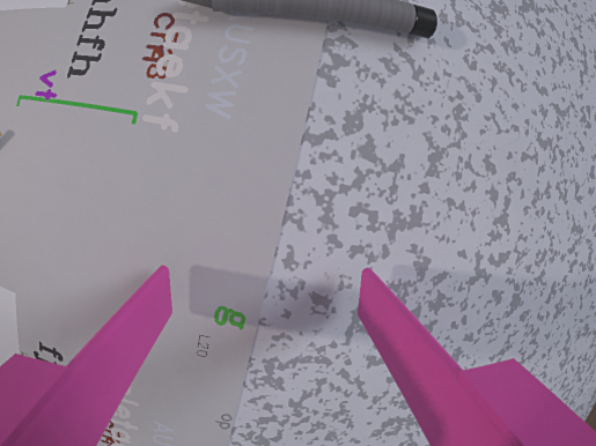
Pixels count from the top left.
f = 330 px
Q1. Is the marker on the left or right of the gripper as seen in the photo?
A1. right

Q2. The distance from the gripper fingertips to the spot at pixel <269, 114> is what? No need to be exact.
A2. approx. 0.07 metres

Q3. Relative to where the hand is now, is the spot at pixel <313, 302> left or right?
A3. right

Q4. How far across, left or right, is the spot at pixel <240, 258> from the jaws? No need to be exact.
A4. left by 0.01 metres

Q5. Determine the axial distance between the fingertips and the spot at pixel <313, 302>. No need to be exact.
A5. approx. 0.01 metres

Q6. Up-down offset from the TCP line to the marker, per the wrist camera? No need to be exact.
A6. up by 0.11 metres

